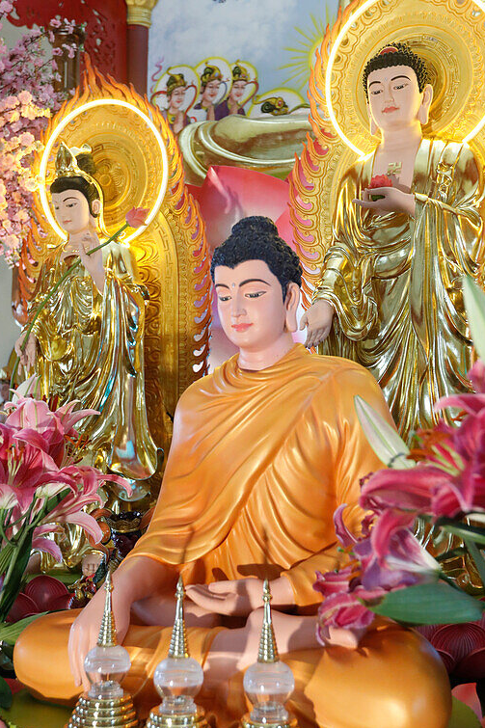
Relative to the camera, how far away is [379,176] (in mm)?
2853

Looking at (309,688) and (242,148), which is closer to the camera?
(309,688)

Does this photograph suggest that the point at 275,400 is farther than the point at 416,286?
No

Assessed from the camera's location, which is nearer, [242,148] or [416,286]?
[416,286]

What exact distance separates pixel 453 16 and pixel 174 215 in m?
1.40

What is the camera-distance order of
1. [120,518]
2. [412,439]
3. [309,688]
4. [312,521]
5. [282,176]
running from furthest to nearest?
[282,176] > [120,518] > [412,439] > [312,521] > [309,688]

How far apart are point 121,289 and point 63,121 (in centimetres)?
81

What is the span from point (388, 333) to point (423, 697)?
192 centimetres

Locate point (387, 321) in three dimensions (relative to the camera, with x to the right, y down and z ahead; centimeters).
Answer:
(52, -15, 291)

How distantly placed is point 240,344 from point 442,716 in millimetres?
905

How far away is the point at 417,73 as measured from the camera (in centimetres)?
283

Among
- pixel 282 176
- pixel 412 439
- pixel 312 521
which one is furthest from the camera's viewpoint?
pixel 282 176

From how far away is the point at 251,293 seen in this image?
1.70 metres

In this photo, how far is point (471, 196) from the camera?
283 centimetres

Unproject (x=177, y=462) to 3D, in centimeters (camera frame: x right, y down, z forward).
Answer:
(-14, 21, 175)

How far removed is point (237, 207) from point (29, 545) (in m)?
3.04

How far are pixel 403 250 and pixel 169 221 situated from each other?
1.17m

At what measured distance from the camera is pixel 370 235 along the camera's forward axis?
299 cm

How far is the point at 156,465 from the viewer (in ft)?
11.1

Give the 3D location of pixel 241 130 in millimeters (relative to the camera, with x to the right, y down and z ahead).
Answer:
(-4, -1159, 4055)

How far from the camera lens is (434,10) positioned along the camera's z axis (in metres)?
2.92

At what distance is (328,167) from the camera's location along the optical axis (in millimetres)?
3176

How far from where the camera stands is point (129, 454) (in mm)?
3314
